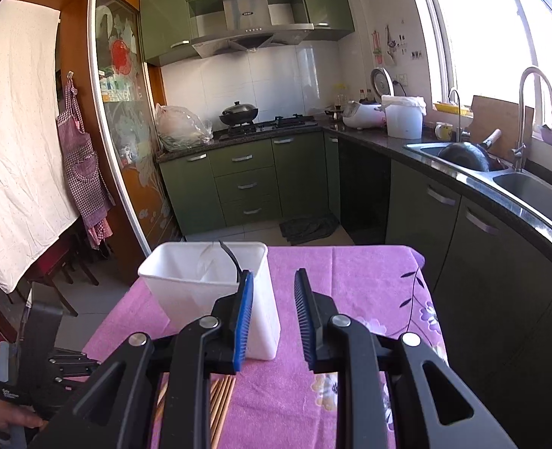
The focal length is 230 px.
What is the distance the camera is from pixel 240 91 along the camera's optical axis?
73.75 inches

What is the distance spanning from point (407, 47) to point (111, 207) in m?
2.123

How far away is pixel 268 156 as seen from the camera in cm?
166.9

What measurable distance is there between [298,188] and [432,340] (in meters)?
1.657

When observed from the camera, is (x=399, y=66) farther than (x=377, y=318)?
Yes

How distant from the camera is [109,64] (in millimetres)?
889

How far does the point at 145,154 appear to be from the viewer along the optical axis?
1.425 metres

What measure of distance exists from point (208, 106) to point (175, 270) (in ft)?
6.691

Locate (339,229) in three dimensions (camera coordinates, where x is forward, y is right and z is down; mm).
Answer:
(1781, 499, 39)

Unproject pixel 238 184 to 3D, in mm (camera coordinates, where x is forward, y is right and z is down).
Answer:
(1747, -284, -306)

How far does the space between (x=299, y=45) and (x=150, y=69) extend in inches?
54.10

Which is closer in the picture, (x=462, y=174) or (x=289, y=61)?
(x=462, y=174)

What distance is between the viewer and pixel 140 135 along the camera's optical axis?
1358 mm

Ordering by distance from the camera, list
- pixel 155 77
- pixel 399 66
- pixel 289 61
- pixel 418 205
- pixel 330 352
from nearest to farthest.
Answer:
pixel 330 352 → pixel 418 205 → pixel 399 66 → pixel 155 77 → pixel 289 61

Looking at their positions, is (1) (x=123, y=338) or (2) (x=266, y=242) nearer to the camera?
(1) (x=123, y=338)

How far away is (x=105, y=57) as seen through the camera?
32.60 inches

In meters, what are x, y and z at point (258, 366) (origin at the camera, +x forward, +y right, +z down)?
(0.269, -0.023, 0.189)

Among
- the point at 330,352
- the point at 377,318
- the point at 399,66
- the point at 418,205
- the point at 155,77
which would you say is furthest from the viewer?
the point at 155,77

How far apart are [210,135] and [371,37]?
1.535 meters

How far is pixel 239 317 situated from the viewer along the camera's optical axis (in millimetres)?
82

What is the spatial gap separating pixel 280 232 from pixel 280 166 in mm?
530

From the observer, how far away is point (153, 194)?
148.2cm

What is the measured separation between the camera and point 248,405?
21.8cm
